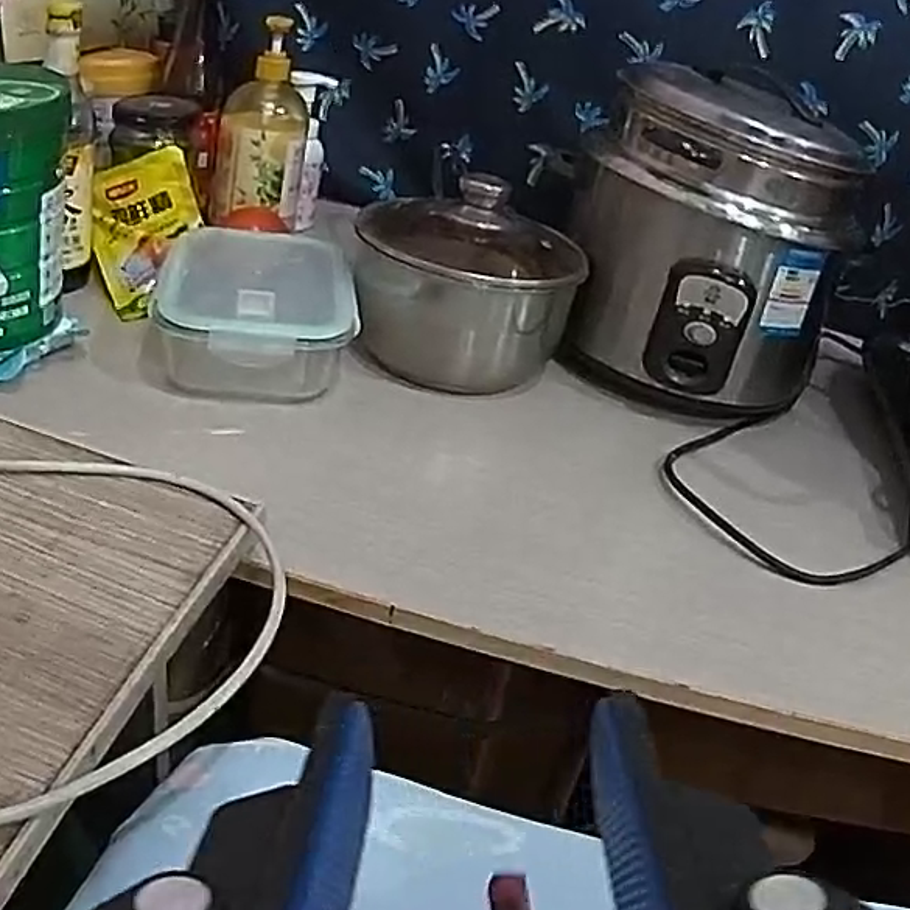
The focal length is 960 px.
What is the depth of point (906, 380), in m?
0.872
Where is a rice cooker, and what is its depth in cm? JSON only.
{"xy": [713, 220], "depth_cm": 70.5}
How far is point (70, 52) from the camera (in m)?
0.671
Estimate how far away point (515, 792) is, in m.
0.757
